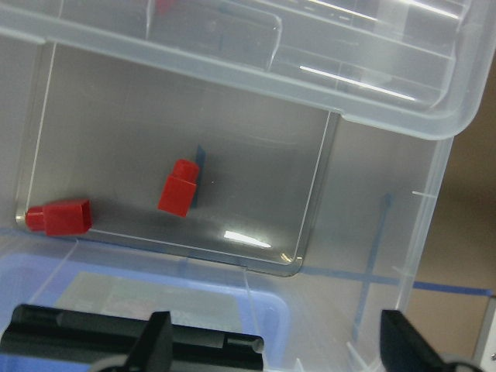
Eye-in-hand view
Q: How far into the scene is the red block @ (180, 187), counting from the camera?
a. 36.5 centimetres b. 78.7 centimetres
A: a
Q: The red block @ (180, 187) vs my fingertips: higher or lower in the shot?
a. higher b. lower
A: a
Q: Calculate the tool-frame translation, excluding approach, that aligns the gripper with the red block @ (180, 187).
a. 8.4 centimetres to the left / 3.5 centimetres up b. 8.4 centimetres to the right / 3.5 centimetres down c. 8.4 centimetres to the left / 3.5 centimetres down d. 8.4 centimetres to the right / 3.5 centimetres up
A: a
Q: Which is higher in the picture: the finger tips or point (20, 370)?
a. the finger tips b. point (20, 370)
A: a
